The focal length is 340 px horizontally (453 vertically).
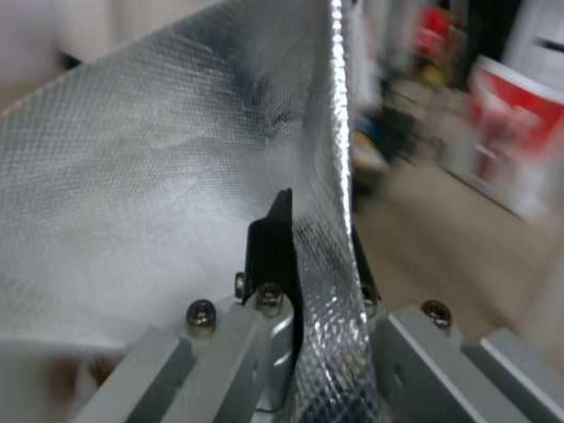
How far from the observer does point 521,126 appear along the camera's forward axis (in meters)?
1.037

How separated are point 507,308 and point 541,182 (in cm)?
42.8

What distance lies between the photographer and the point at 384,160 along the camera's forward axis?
107.8 centimetres

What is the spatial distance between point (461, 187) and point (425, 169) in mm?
132

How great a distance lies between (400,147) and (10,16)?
1.363 m

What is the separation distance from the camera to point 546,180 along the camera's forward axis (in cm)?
106.2

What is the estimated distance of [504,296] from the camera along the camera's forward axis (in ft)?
2.820

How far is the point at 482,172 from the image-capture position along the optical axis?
1175 mm

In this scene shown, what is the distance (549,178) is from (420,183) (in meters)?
0.360

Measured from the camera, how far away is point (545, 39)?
2.124 meters

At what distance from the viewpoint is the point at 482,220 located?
3.680 feet

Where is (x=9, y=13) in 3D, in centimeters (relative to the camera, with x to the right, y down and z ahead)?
(-92.3, -50.4, 109.9)

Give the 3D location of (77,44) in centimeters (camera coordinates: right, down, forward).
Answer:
(-80.1, -48.9, 129.0)

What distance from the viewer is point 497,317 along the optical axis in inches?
31.28

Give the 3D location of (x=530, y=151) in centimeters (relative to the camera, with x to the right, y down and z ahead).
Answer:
(74.5, -13.7, 105.4)

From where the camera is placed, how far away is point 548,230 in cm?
110.8

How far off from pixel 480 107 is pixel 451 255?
390 mm

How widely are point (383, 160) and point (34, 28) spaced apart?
4.130 ft
